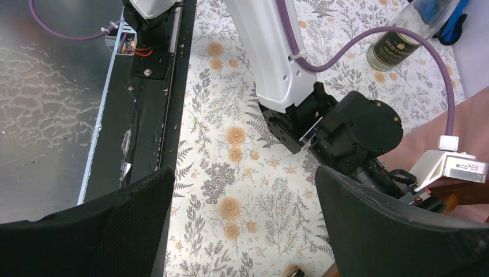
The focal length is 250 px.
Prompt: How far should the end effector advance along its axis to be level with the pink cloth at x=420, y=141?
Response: Roughly 184 millimetres ahead of the tips.

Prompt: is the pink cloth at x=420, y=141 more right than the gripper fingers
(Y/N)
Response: Y.

